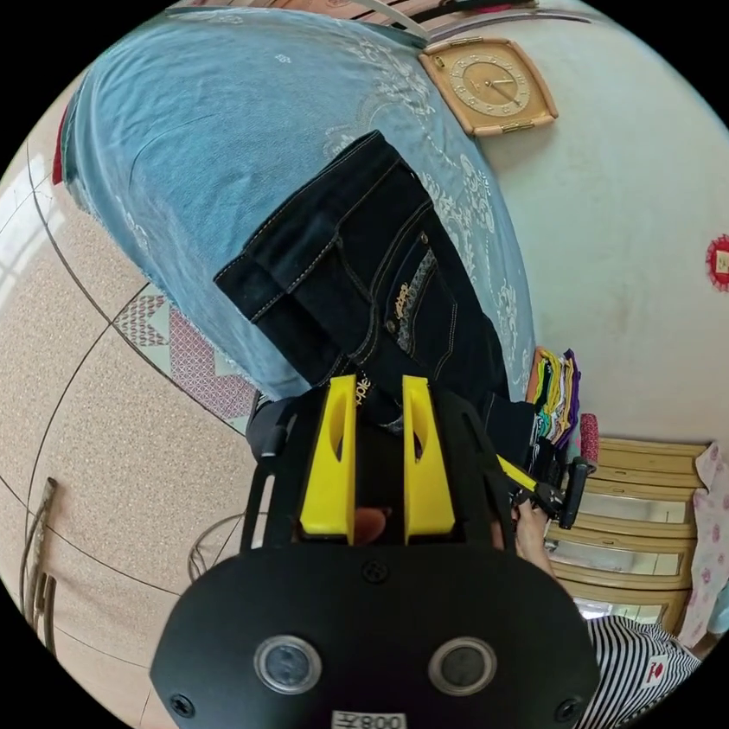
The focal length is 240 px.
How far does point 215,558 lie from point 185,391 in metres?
0.776

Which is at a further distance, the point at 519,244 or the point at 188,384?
the point at 519,244

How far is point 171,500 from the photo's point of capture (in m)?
0.708

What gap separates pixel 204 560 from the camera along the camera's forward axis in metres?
0.730

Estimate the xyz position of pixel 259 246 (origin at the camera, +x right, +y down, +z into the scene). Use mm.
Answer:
(-79, -90, 166)

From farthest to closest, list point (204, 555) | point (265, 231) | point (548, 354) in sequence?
point (548, 354) > point (204, 555) > point (265, 231)

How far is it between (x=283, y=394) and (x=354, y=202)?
1.290 feet

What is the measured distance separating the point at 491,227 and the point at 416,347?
2.725 ft

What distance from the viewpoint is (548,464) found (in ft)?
3.077

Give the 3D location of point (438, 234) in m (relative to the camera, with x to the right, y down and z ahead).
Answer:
(0.125, -0.229, 0.384)

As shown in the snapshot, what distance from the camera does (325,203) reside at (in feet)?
0.672

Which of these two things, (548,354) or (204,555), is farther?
(548,354)

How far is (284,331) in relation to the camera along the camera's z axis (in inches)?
8.07

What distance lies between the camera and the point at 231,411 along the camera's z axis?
91.3cm

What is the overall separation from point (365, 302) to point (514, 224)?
1.438 m

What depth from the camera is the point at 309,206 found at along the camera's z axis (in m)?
0.185

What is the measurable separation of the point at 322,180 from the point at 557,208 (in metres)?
1.419

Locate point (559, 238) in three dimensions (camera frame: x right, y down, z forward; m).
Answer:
(1.070, -0.741, 1.001)

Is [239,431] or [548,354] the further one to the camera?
[548,354]

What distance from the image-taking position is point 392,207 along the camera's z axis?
295 millimetres

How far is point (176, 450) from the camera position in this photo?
2.494 feet

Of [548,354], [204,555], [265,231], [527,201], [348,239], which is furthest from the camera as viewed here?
[548,354]

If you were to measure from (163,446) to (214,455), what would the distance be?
0.215 m
